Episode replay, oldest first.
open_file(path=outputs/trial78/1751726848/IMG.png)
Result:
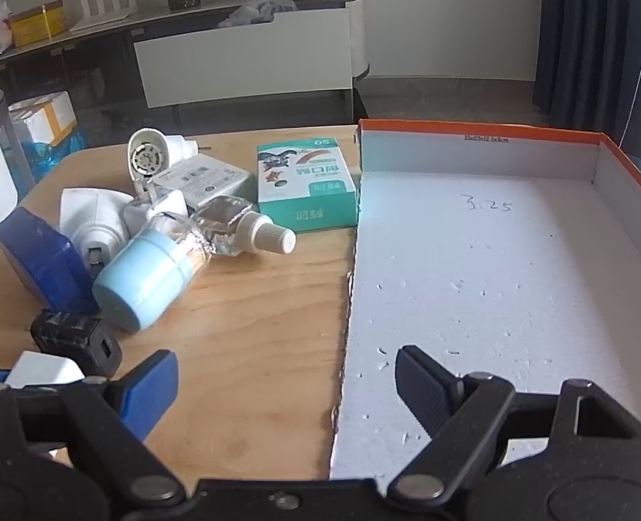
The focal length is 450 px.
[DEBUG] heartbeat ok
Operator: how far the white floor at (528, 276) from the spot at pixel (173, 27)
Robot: 140.2 centimeters
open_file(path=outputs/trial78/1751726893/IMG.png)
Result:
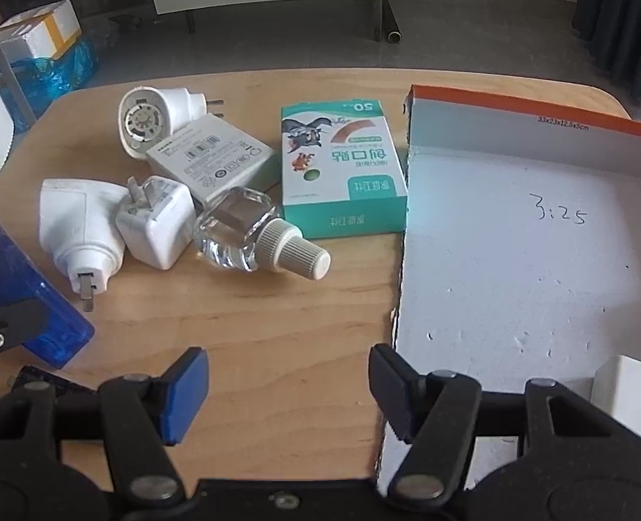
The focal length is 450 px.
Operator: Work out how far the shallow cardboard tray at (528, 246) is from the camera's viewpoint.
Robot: 25.3 centimeters
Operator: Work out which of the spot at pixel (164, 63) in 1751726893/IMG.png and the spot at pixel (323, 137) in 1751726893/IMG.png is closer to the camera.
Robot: the spot at pixel (323, 137) in 1751726893/IMG.png
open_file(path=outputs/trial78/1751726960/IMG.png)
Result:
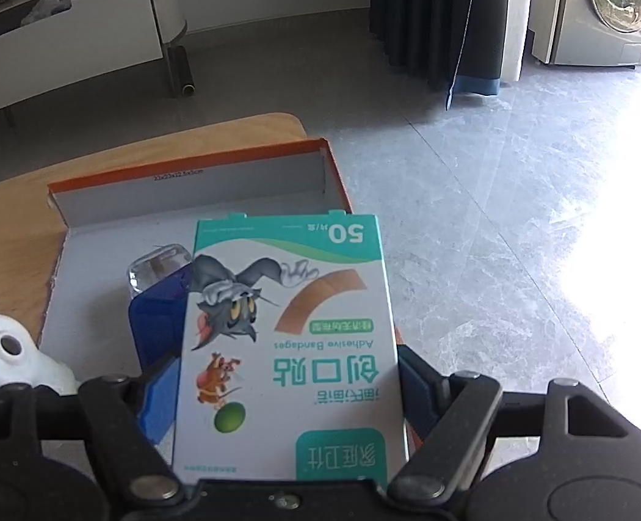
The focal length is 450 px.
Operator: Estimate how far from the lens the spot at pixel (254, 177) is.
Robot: 35.2 centimeters
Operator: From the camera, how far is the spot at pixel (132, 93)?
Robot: 134.9 centimeters
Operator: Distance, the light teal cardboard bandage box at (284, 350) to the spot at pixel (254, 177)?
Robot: 24.5 centimeters
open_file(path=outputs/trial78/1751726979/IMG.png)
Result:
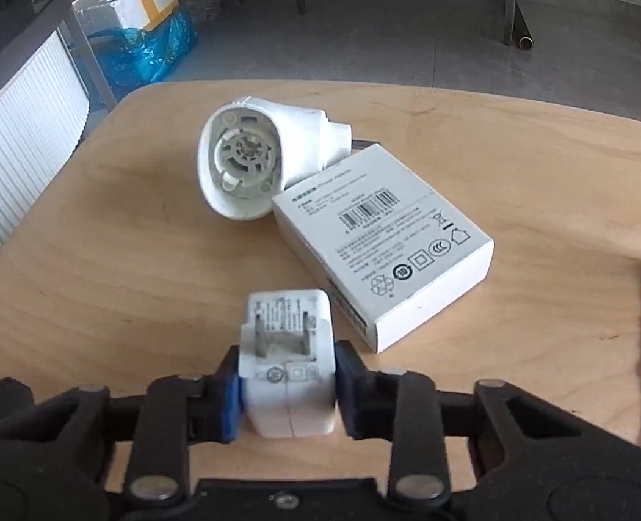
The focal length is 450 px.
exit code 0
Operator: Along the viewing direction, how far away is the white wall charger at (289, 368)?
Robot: 11.5 centimeters
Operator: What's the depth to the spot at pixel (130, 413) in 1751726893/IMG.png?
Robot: 7.7 centimeters
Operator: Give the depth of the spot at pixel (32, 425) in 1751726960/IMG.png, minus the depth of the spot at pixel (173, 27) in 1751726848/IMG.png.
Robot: -121.4 centimeters
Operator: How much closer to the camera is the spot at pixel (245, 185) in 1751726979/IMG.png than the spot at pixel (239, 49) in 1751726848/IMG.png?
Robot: 96.7 centimeters
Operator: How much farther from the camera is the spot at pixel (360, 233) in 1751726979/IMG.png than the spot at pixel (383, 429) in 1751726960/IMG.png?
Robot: 6.1 centimeters
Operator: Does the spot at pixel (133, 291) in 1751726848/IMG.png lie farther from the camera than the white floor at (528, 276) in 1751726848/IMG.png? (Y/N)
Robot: N
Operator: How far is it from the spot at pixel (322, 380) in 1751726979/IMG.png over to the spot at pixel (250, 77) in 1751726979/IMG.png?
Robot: 108.9 centimeters
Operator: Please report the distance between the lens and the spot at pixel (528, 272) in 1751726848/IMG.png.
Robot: 27.9 centimeters
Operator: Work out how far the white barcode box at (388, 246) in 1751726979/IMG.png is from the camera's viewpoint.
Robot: 17.0 centimeters
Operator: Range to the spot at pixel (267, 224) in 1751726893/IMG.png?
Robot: 23.9 centimeters
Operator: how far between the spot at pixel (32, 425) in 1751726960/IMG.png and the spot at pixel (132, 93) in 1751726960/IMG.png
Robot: 151.9 centimeters
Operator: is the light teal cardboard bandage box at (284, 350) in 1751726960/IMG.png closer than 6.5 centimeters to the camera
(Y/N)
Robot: N
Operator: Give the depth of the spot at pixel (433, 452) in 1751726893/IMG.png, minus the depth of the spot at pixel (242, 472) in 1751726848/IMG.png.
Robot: -10.9 centimeters
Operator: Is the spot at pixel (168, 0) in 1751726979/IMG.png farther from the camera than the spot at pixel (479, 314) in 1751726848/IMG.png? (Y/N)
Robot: Y
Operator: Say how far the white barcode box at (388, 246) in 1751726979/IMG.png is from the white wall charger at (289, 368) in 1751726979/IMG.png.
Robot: 7.3 centimeters
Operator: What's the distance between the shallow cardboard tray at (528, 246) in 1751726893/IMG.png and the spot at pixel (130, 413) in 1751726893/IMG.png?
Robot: 24.1 centimeters
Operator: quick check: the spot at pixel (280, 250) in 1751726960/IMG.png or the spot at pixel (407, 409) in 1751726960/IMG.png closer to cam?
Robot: the spot at pixel (407, 409) in 1751726960/IMG.png
